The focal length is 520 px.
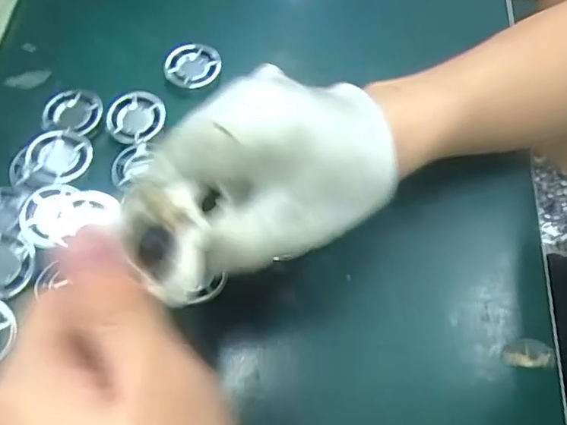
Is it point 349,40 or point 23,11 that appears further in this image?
point 349,40

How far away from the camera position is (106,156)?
34.0 cm

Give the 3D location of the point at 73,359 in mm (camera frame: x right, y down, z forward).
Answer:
(-61, 43, 151)

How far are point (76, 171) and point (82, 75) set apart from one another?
0.329 ft

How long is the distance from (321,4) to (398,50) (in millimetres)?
88

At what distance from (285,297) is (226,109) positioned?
13.0 cm

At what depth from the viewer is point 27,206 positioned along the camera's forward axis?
31.2 cm

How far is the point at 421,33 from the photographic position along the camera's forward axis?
482mm

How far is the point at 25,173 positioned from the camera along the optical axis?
32.7cm

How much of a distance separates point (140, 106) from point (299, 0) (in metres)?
0.219

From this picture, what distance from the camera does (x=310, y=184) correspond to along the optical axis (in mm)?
217

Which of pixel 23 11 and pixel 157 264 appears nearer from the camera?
pixel 157 264

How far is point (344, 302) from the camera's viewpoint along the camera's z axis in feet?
1.054

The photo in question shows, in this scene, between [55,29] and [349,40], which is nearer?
[55,29]

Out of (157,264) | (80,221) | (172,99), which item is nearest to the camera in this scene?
(157,264)

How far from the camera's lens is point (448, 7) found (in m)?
0.452

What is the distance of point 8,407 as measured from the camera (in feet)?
0.460

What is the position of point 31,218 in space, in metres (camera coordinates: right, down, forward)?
(-0.151, 0.004, 0.309)

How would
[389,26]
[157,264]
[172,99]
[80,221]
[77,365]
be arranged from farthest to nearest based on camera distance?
[389,26] > [172,99] > [80,221] > [157,264] > [77,365]

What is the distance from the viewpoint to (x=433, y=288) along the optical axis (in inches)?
12.71

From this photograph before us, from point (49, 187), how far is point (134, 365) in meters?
0.212

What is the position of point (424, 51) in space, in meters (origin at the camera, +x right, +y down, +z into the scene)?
(0.137, -0.156, 0.501)
